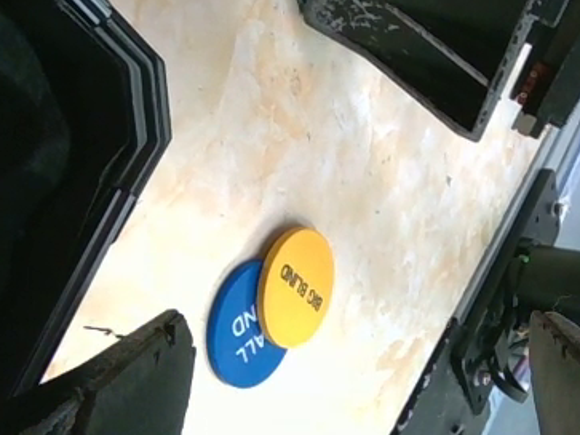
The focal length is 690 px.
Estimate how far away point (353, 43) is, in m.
0.25
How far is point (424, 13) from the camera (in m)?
0.23
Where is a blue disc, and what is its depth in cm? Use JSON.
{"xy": [242, 352], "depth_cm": 25.2}
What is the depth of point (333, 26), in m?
0.25
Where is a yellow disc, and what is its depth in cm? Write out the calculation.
Position in the image: (299, 263)
Endpoints: (283, 345), (307, 229)
Apparent size = sqrt((307 - 283)^2 + (345 - 229)^2) = 118 px
Actual size ≈ 4.6 cm
Depth = focal length * actual size / apparent size = 690 * 4.6 / 118 = 26.9 cm
